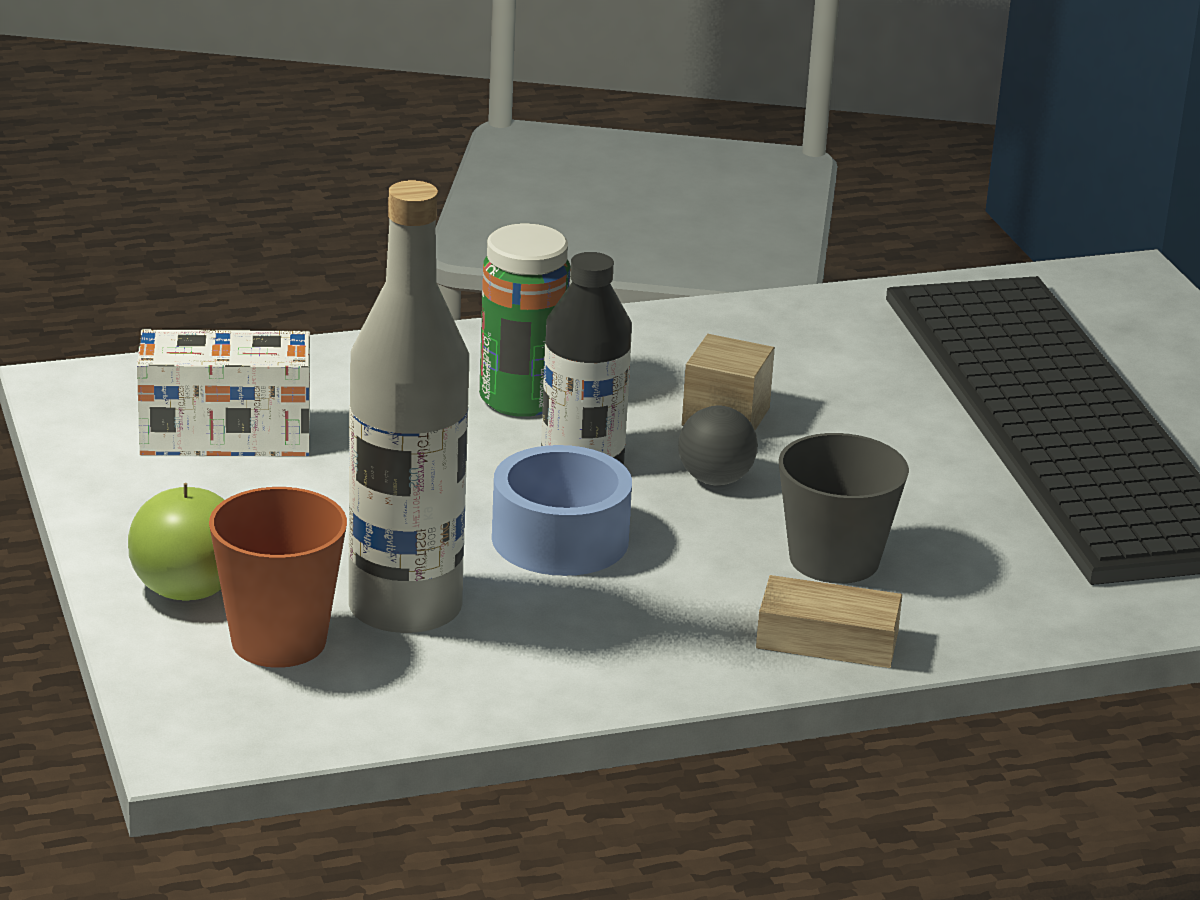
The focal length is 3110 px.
1. Give me the range from the camera to the block located at (829, 621). Give it in m. Round it. Digits only.
2.0
2. Please report the distance between the lens and the keyboard located at (1062, 425). Give it in m. Round it. Digits only.
2.3
3. Between the point at (95, 759) and the point at (372, 366), what's closest to the camera?
point at (372, 366)
4. I wonder if the point at (757, 242) is further away from the camera than the bottle located at (587, 362).
Yes.
5. Give the depth of the point at (372, 577) relative to the camera. Give it in m. Round it. Digits only.
2.0
6. What's the camera depth reading for the point at (745, 597)? Give it in m. Round it. Digits only.
2.1
7. How far from the camera would you say the point at (1165, 597) is? Give it in m. Round it. Digits only.
2.1
8. How far back from the lens is the point at (1115, 501)? Give it in m. Round it. Digits only.
2.2
